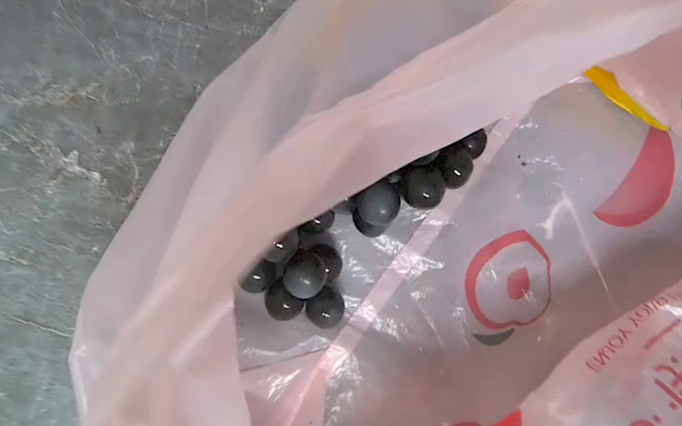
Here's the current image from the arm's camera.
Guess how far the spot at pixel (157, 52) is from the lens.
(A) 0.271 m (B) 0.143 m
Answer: (A)
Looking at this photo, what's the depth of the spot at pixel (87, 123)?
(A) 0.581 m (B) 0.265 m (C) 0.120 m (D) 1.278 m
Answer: (B)
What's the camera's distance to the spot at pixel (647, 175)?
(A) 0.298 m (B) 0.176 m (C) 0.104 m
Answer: (A)
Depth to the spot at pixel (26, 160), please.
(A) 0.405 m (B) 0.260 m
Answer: (B)
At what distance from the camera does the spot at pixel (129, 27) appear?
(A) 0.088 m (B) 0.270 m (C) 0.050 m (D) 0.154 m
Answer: (B)
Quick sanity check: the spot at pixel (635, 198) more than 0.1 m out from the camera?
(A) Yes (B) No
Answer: (A)
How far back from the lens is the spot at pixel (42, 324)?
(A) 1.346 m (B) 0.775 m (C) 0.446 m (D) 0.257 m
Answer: (D)
